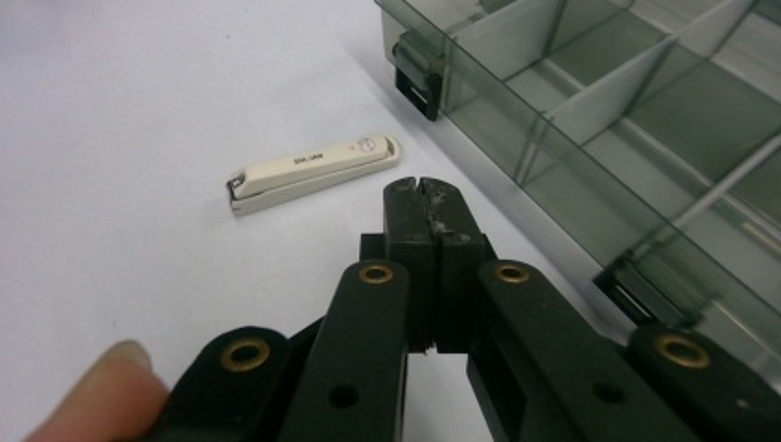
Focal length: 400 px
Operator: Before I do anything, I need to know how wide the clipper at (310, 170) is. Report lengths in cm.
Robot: 1.6 cm
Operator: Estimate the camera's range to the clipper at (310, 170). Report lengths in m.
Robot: 0.157 m
